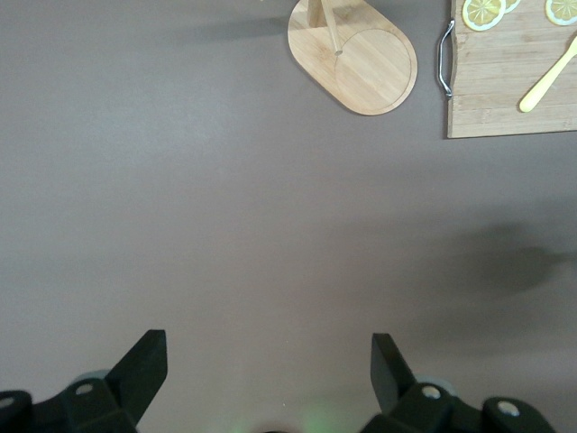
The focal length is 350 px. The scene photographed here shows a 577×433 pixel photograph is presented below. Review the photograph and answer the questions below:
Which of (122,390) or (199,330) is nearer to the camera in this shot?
(122,390)

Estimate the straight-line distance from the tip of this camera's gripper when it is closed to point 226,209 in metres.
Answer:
0.448

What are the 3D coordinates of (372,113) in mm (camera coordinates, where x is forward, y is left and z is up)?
(554, -129, 170)

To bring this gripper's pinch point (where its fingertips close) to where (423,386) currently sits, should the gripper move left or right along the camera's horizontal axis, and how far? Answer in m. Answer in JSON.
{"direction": "right", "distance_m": 0.053}

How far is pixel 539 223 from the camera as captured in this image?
602 mm

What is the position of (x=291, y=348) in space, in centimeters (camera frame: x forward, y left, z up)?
(65.0, -0.1, -23.9)

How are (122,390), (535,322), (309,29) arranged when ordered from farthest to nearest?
(535,322), (309,29), (122,390)

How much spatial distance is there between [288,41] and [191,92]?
0.171 m

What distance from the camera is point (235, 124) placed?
565 mm

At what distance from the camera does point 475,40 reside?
52.3cm

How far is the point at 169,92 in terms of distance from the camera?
1.818ft

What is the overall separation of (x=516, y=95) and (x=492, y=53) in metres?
0.075

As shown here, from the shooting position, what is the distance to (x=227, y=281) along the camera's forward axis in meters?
0.621

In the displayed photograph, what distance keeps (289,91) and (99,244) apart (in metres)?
0.417

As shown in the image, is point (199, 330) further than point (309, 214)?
Yes

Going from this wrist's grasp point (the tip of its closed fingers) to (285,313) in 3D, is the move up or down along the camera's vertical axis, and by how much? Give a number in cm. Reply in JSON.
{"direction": "down", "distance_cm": 10.7}

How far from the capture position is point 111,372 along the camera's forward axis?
0.117 meters

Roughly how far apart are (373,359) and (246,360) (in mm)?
558

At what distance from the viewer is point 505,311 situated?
25.04 inches

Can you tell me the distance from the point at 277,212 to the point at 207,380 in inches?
13.89

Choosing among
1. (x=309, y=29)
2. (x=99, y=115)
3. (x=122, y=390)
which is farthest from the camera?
(x=99, y=115)

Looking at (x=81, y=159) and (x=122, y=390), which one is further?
(x=81, y=159)

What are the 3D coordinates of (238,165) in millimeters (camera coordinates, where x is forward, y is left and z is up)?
(579, 87, 91)

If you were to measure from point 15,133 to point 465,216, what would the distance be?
0.762 meters

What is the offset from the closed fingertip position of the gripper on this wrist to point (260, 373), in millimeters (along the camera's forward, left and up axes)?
(497, 49, -227)

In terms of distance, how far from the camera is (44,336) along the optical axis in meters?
0.643

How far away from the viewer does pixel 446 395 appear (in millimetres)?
106
